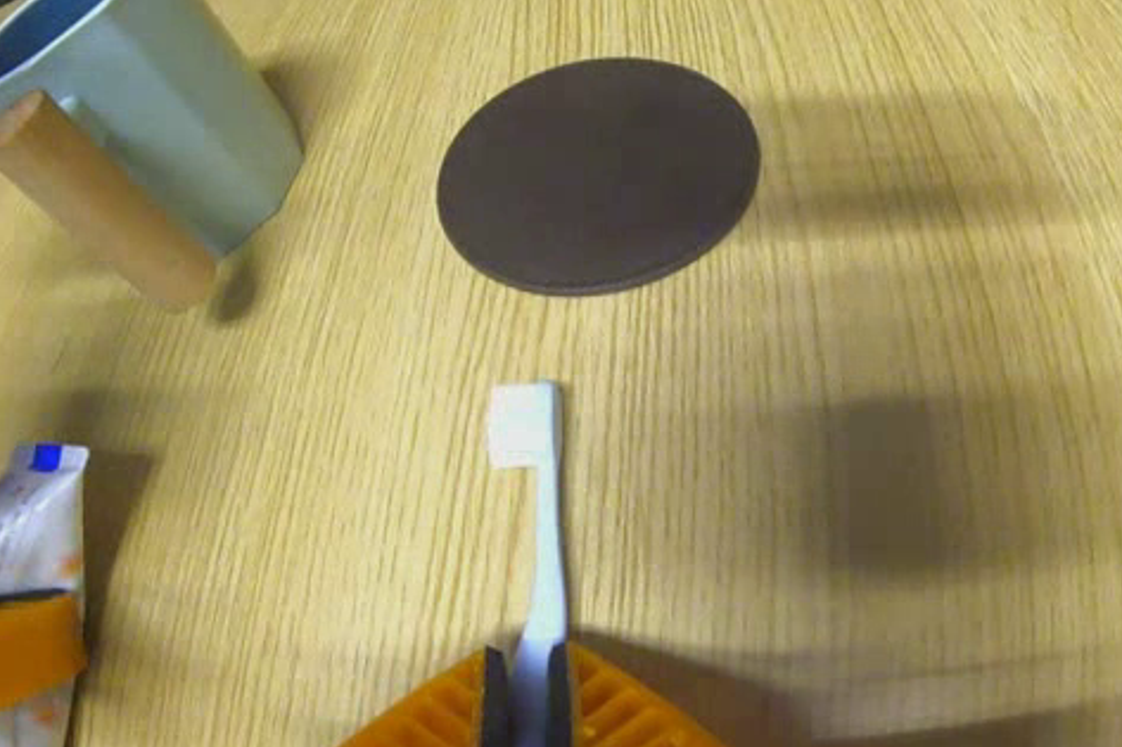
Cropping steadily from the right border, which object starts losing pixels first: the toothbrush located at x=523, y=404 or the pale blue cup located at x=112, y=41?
The toothbrush
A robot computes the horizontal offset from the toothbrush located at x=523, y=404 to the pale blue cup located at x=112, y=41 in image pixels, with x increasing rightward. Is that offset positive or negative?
Negative
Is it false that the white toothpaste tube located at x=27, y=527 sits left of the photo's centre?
No
